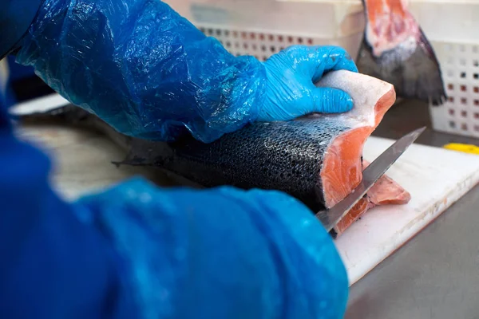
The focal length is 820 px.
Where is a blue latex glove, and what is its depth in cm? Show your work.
Position in the image: (301, 81)
Edge pixels: (259, 112), (351, 59)
Span in the image = √((351 − 259)² + (112 − 59)²) = 106 px
True span ≈ 14.0 cm
Depth = focal length × true span ÷ span in the image = 820 × 14.0 ÷ 106 = 108.3 cm
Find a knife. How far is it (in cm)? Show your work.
Position in the image: (368, 179)
Edge pixels: (322, 225), (424, 127)
Span in the image = √((424 − 322)² + (225 − 127)²) = 141 px
True span ≈ 17.5 cm
Depth = focal length × true span ÷ span in the image = 820 × 17.5 ÷ 141 = 101.8 cm
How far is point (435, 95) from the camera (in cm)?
130.3
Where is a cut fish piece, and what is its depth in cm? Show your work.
Position in the image: (374, 199)
Edge pixels: (334, 228), (398, 184)
Span in the image = √((398 − 334)² + (228 − 184)²) = 78 px
True span ≈ 10.0 cm
Depth = focal length × true span ÷ span in the image = 820 × 10.0 ÷ 78 = 105.1 cm
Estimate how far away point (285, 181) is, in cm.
101.5
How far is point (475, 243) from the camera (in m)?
1.00
